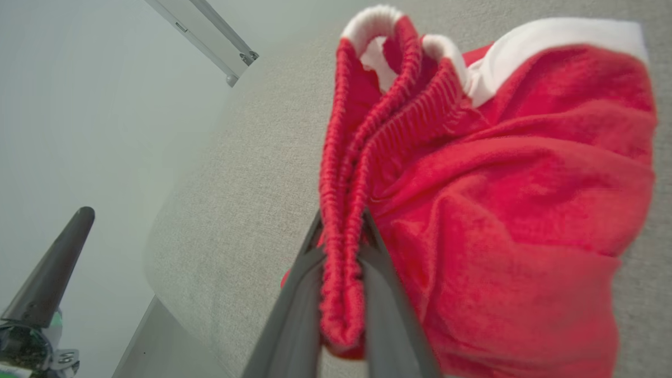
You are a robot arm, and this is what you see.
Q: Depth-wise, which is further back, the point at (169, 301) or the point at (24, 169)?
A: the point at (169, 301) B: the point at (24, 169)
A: B
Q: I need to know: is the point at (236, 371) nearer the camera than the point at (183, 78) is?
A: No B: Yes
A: B
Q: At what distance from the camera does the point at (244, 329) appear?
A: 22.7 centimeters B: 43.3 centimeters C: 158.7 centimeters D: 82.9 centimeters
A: A
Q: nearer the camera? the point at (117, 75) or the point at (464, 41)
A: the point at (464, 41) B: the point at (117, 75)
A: A
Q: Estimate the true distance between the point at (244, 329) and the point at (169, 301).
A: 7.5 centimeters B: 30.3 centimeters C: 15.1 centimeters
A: C
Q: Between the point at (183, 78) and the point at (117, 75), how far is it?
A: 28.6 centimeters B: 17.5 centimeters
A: B
